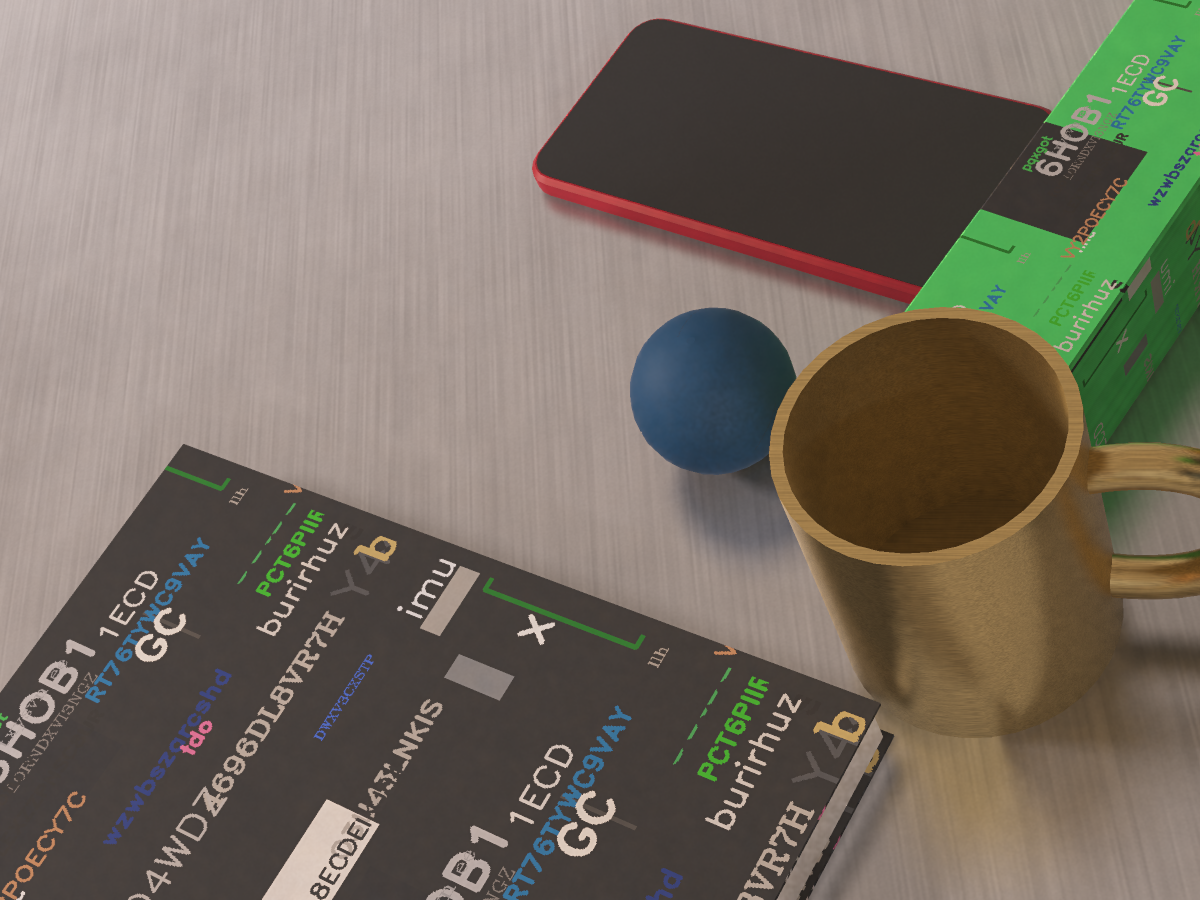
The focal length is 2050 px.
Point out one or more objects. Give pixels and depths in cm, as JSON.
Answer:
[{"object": "phone", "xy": [785, 154], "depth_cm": 58.5}]

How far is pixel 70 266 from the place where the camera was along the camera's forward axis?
0.67m

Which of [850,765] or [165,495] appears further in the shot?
[165,495]

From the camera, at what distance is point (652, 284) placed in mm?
583

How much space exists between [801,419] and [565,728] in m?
0.10

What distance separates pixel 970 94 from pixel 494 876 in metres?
0.26

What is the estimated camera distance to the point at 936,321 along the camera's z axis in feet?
1.47

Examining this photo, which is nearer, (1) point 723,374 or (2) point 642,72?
(1) point 723,374

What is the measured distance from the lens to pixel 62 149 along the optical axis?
2.308 feet

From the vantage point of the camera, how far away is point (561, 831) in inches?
18.56

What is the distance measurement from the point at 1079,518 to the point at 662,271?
190mm

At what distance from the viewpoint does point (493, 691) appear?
500 millimetres

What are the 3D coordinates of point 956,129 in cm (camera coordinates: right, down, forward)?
(9.9, -8.9, 57.0)

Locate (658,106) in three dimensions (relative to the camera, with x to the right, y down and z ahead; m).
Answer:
(0.017, -0.103, 0.612)

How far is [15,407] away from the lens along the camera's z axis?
63.6cm

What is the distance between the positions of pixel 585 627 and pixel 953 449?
0.10 meters

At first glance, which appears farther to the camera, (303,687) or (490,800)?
(303,687)

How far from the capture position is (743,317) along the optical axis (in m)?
0.52
